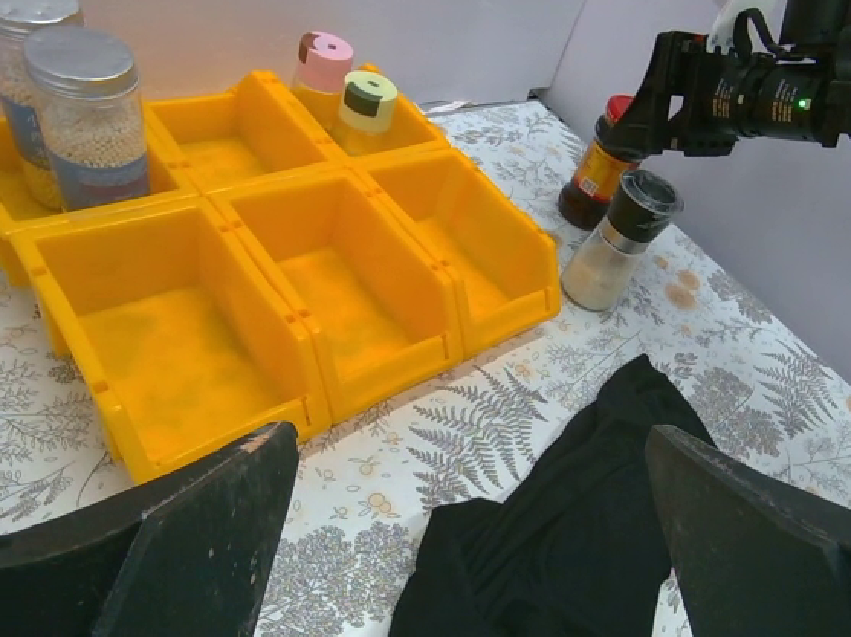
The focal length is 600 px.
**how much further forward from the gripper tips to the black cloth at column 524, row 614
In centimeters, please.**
3.3

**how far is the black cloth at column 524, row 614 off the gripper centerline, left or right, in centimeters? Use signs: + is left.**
-3.0

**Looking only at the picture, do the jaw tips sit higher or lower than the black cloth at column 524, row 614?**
higher

